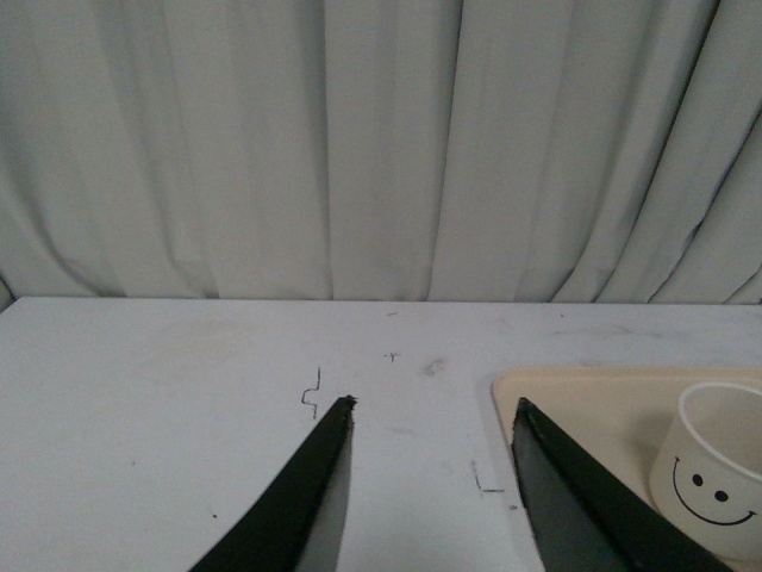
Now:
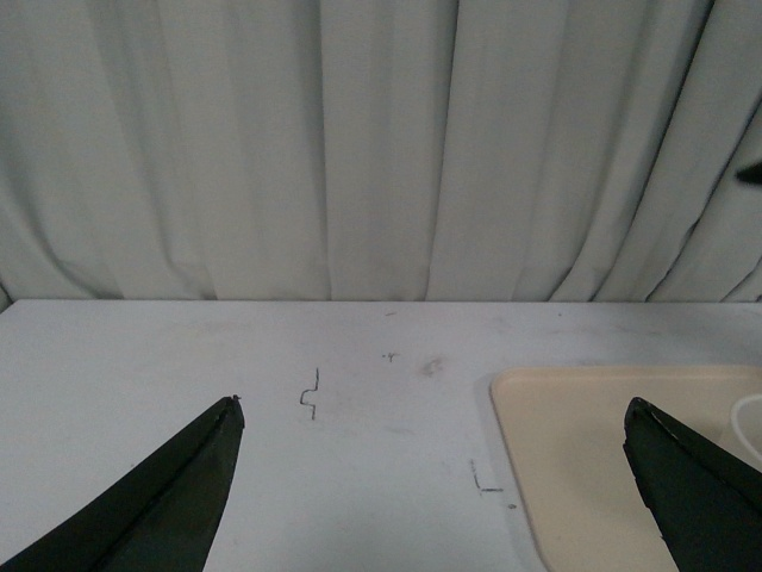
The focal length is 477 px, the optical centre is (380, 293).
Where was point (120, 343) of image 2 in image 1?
[122, 341]
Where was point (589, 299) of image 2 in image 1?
[592, 301]
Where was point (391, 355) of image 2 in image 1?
[392, 355]
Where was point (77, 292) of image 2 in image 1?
[80, 290]
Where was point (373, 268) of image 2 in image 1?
[375, 268]
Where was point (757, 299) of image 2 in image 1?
[759, 302]
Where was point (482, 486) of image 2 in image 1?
[483, 487]
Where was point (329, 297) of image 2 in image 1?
[331, 296]
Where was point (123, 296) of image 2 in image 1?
[125, 294]
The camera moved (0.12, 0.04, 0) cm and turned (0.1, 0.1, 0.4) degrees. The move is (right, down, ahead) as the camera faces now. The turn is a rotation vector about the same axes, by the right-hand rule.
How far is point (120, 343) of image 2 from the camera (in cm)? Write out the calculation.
Match in image 1: (122, 341)
Lens distortion: small
Corrected for the turn = (122, 341) rotated by (-0.1, -0.1, -0.4) degrees = (121, 344)
Disparity in x = 121 - 120 = 1 px, too small to triangulate
Depth by eye ~ 52.7 cm
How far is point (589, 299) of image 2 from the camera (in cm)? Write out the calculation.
Match in image 1: (592, 301)
Lens distortion: small
Corrected for the turn = (592, 301) rotated by (-0.1, -0.1, -0.4) degrees = (591, 300)
Disparity in x = 591 - 589 = 2 px, too small to triangulate
Depth by eye ~ 61.2 cm
